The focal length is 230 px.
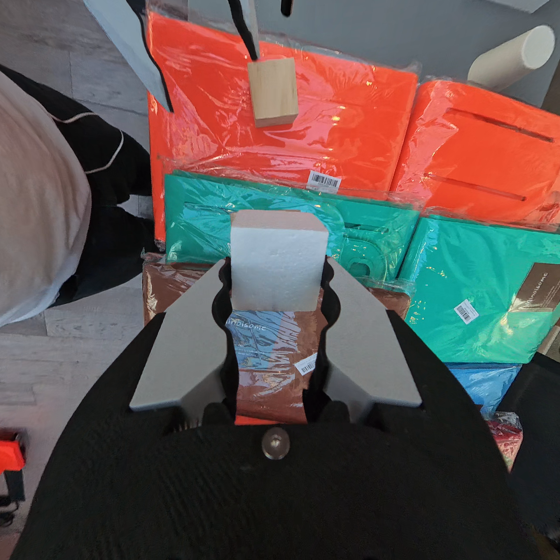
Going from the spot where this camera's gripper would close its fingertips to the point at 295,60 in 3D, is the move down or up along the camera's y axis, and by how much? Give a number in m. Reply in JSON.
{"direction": "up", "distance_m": 0.257}

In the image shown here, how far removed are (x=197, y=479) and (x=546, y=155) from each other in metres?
0.584

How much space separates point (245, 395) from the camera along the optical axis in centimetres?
34.9

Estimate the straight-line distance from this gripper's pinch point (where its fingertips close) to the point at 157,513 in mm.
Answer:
126

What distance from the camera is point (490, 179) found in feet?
1.207

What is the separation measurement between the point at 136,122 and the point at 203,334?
1.339 m

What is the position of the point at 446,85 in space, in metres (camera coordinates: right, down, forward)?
(0.230, -0.269, 0.325)

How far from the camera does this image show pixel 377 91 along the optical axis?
0.310 meters

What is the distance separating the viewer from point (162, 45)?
274 millimetres

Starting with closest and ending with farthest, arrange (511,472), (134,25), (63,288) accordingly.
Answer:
(134,25) < (63,288) < (511,472)

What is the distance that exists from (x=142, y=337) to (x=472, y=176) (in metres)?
0.481

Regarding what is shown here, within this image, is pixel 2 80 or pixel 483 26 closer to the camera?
pixel 2 80

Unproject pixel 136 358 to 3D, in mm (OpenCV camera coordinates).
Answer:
(-45, 25, 74)

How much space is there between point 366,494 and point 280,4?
0.651 m

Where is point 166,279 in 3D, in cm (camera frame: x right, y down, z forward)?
(-13.3, 0.0, 27.5)

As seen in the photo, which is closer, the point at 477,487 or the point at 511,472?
the point at 477,487

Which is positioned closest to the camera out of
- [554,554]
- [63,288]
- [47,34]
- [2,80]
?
[2,80]

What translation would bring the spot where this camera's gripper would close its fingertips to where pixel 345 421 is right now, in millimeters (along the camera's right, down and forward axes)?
(17, 47, -96)

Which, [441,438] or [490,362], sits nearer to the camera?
[441,438]

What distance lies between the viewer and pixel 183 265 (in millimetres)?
284

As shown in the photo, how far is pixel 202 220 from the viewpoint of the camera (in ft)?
0.999

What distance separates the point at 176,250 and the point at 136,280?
3.653 feet

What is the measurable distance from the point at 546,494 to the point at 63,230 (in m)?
1.245

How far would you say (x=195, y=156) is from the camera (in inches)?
12.44

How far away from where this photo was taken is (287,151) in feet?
1.068

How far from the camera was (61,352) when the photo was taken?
1.321 meters

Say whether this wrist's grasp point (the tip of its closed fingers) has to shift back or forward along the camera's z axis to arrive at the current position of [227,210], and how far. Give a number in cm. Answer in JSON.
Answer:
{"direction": "forward", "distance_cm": 14.8}
